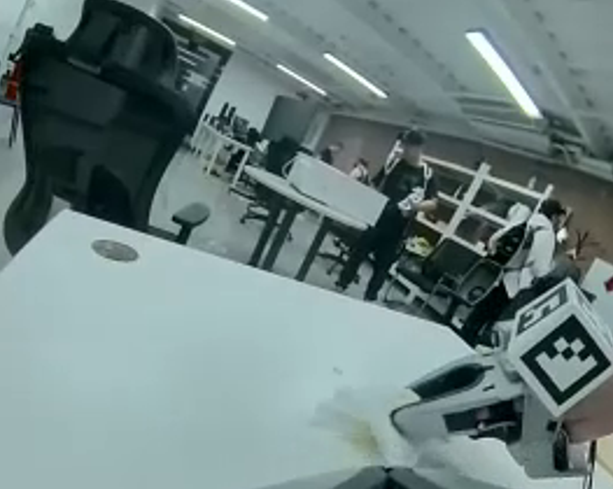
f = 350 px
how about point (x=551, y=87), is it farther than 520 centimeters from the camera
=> No.
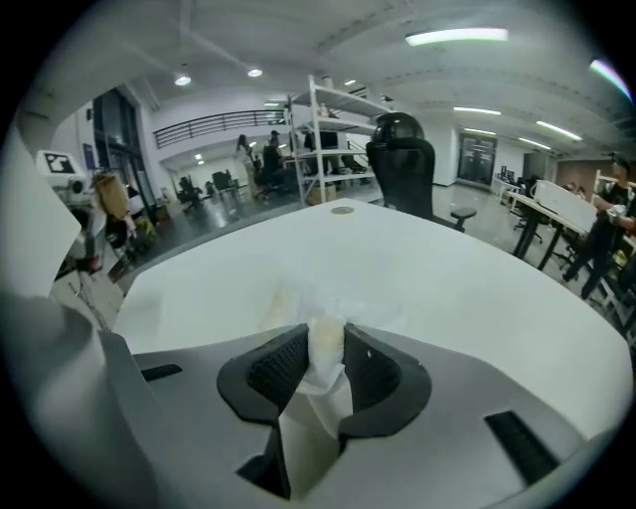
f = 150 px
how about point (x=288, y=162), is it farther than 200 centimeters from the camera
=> Yes.
